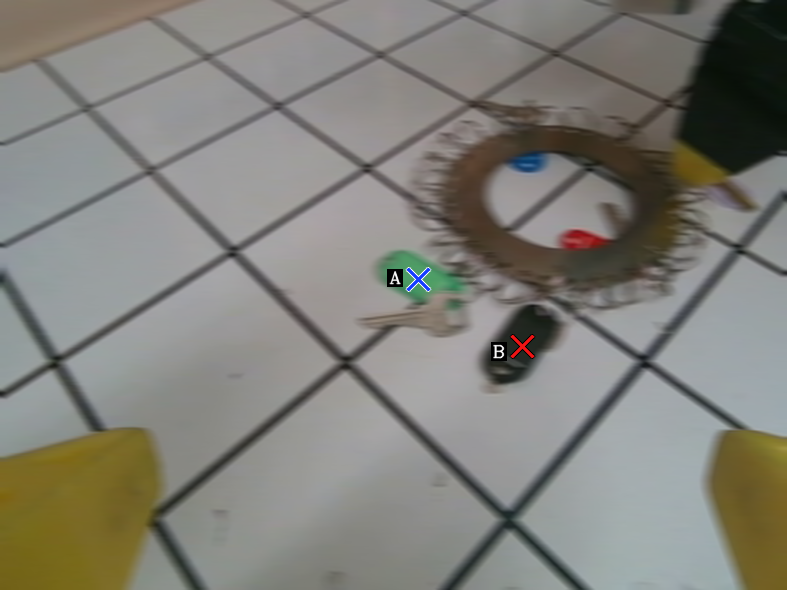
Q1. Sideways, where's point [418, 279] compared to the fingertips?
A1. Probably 0.007 m to the left.

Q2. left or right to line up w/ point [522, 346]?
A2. Right, that's it.

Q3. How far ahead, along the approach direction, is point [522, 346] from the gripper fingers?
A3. 0.150 m forward.

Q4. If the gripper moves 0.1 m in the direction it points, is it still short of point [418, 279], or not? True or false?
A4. True

